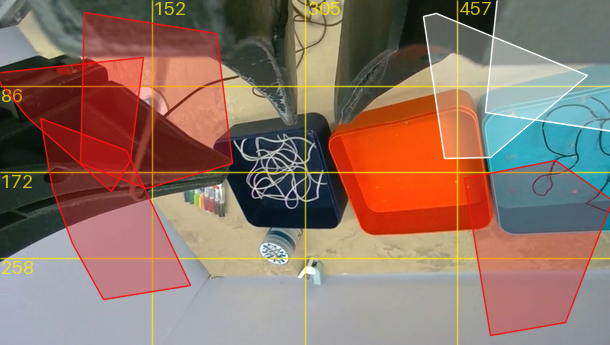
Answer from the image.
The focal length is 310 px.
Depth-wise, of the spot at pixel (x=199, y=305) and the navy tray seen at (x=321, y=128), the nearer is the navy tray seen at (x=321, y=128).
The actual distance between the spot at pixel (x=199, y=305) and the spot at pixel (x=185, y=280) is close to 3.1 in.
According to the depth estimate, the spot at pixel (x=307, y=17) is 15.7 in from the camera.
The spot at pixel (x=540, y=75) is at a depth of 13.6 in.
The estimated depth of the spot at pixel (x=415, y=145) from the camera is 17.4 in.
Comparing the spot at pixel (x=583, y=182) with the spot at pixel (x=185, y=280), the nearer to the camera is the spot at pixel (x=583, y=182).
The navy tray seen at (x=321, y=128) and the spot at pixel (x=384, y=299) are 13.9 in apart.
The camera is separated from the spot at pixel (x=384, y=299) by 22.8 in.
